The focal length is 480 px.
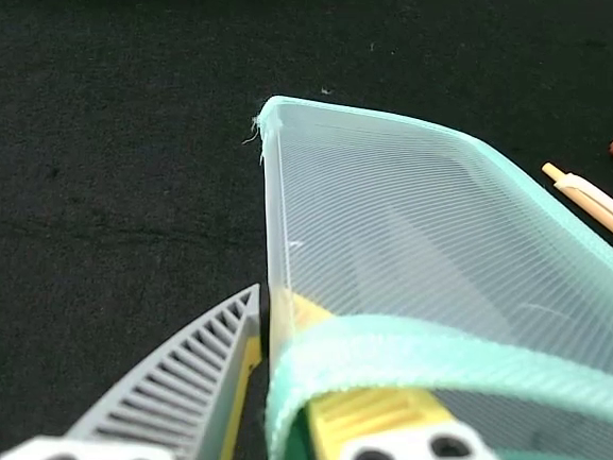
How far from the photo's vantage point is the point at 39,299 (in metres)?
0.248

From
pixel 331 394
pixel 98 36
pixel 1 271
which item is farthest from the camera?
pixel 98 36

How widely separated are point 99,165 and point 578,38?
33.8cm

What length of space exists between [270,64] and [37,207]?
17.6 centimetres

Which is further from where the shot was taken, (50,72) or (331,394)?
(50,72)

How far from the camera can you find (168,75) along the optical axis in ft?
1.085

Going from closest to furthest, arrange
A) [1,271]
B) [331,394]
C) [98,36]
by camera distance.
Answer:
[331,394] → [1,271] → [98,36]

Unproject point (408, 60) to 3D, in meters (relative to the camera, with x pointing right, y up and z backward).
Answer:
(0.071, 0.118, -0.336)

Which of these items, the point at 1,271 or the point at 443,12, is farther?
the point at 443,12

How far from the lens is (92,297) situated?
24.8 centimetres

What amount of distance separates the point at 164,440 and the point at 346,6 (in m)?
0.355

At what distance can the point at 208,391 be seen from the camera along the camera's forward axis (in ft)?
0.311

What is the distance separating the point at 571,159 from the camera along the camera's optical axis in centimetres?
28.9

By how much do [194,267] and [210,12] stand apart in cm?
21.5

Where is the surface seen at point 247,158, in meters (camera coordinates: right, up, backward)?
(-0.036, 0.044, -0.294)

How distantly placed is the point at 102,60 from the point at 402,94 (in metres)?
0.212

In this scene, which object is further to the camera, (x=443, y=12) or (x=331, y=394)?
(x=443, y=12)

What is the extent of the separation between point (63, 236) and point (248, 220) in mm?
103

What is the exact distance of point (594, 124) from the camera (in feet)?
0.994

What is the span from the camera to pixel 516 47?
1.120 feet

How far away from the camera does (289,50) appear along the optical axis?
34.2 cm

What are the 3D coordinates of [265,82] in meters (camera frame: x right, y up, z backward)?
(-0.028, 0.101, -0.327)

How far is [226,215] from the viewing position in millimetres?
273
